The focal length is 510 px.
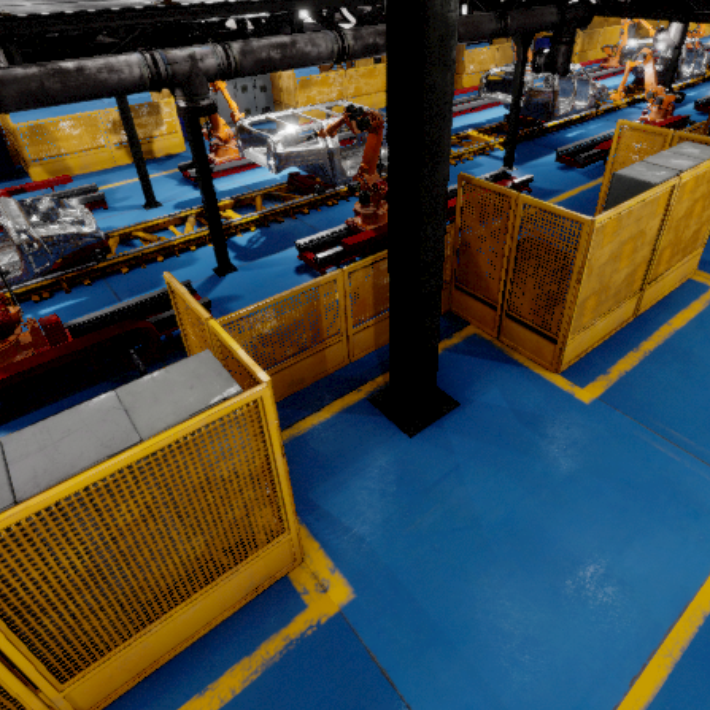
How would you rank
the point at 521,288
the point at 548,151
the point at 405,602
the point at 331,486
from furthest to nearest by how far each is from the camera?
the point at 548,151
the point at 521,288
the point at 331,486
the point at 405,602

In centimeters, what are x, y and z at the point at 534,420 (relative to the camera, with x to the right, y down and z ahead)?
(220, 77, 618)

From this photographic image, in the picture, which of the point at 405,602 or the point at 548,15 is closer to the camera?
the point at 405,602

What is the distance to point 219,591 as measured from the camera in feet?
14.7

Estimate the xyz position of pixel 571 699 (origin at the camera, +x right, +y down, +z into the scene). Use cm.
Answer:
(166, 259, 406)

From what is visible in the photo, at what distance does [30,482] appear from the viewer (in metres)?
3.14

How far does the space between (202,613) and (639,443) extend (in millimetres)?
4841

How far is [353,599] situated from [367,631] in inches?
11.4

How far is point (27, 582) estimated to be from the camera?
3248 mm

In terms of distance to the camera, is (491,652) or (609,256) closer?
(491,652)

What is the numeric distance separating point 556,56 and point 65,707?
541 inches

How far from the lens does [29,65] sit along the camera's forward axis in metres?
5.84

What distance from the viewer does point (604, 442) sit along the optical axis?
5.86 m

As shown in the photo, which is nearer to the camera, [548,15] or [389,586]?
[389,586]

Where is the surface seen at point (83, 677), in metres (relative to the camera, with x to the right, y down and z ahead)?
(-1.90, 2.25, 3.94)

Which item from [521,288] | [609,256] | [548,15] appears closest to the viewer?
[609,256]

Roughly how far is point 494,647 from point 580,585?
38.9 inches

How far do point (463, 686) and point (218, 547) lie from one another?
86.0 inches

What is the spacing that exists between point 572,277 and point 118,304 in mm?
6529

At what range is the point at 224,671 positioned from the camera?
14.4 ft

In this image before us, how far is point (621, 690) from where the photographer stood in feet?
13.4

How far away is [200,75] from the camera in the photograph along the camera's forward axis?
22.3 feet

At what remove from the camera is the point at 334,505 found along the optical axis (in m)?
5.46
